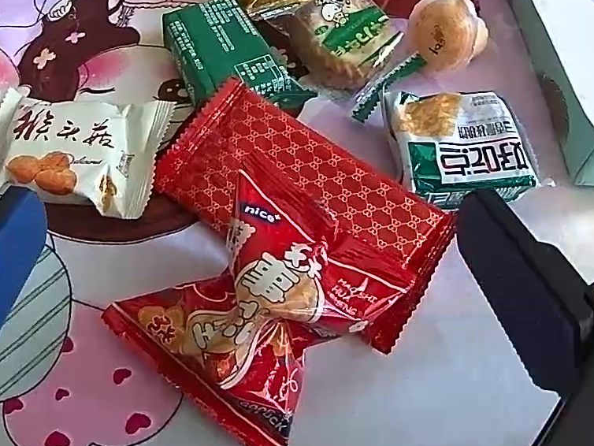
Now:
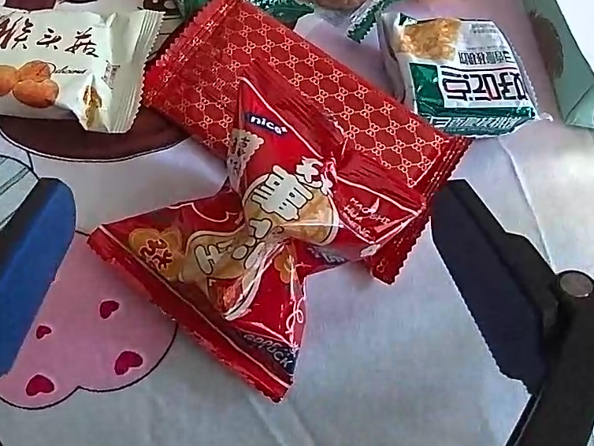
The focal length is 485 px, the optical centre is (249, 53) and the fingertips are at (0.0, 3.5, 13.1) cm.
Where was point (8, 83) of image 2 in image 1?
[30, 172]
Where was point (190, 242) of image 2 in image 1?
[189, 320]
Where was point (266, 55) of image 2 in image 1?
[268, 144]
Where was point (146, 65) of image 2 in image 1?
[157, 154]
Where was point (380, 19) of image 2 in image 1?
[383, 98]
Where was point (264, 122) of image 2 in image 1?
[257, 212]
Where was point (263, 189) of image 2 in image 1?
[252, 275]
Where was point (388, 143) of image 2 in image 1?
[384, 223]
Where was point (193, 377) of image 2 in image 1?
[197, 438]
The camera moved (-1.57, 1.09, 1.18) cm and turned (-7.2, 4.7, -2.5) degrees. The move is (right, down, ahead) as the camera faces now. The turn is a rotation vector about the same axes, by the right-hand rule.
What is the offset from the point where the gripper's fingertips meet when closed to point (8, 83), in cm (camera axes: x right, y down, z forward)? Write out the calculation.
In image 1: (30, 172)
Lens distortion: large, but it mostly cancels out here
With the camera's turn undone = (30, 172) rotated by (7.2, -4.7, 2.5) degrees = (-18, 102)
Shift in x = -18 - 8 = -26 px
Pixels from centre = -18 - 249 = -267 px
Depth = (focal length * move right - pixels from centre * move ahead) / shift = (485 * (-1.57) - (-267) * 1.18) / (-26) = (-761.45 - (-315.06)) / (-26) = -446.39 / (-26) = 17.2 cm
Right of the camera ~ -9.4 cm
Down from the camera ~ 1.1 cm
Offset = (right, down, depth) - fingertips = (-9.4, 1.1, 17.2) - (0.0, 3.5, 13.1) = (-9.4, -2.4, 4.1) cm
Between the fingers? no
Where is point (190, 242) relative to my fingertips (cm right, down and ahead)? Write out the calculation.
In image 1: (189, 320)
Lens distortion: too large to triangulate
Depth ~ 12.6 cm
Right of the camera ~ -1.6 cm
Down from the camera ~ 5.2 cm
Offset = (right, down, depth) - fingertips = (-1.6, 5.2, 12.6) - (0.0, 3.5, 13.1) = (-1.6, 1.7, -0.5) cm
Between the fingers? maybe
